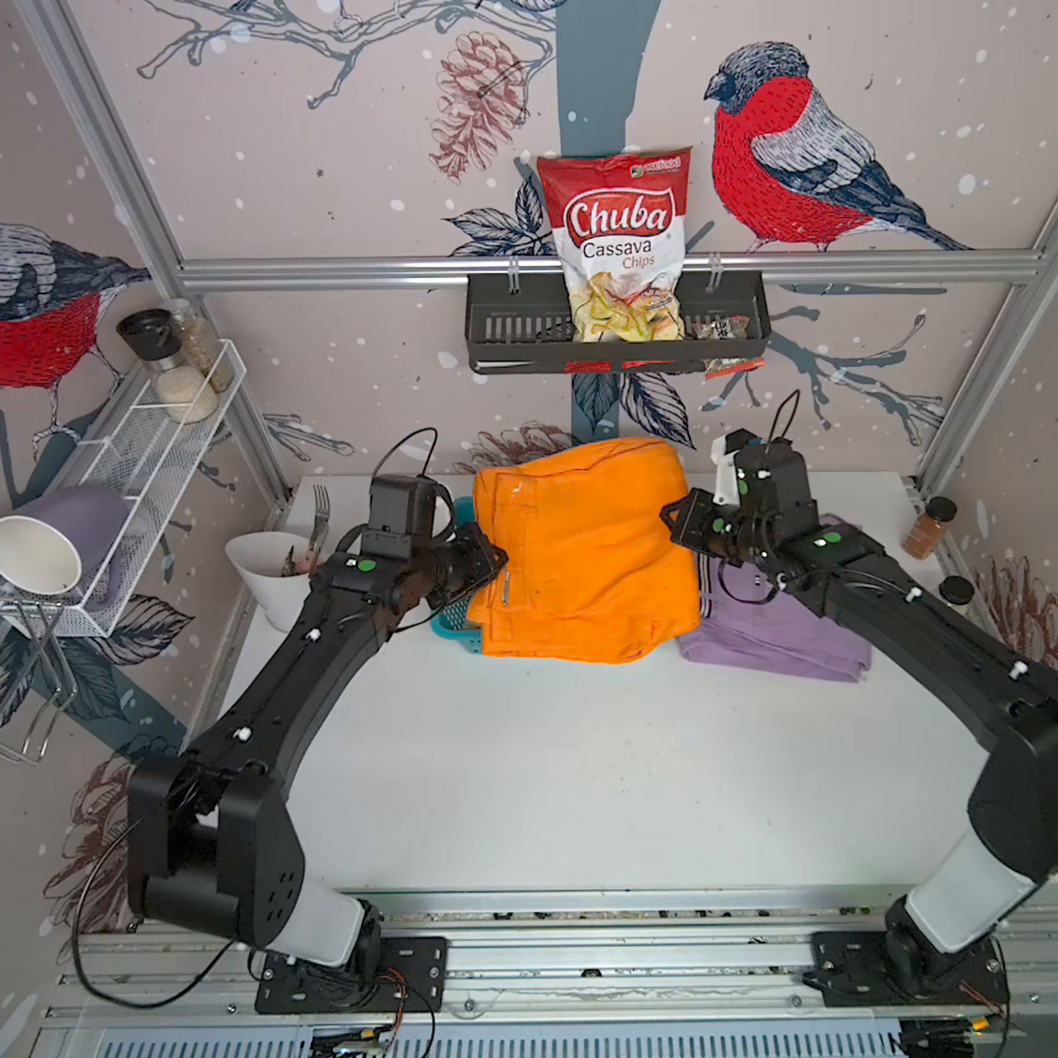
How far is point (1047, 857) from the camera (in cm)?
45.7
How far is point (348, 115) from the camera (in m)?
0.82
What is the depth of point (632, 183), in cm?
80.3
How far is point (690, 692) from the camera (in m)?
0.99
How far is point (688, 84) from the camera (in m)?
0.82
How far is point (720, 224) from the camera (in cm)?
94.6
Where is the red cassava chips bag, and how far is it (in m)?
(617, 217), 0.815 m
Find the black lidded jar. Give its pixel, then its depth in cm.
(153, 334), 79.4 cm
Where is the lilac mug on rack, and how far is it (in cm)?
(57, 542), 61.7 cm
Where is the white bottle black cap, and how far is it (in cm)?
(957, 590), 96.3 cm
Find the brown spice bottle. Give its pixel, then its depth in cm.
(922, 540), 109.0 cm
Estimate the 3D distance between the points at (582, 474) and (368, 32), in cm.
56.0
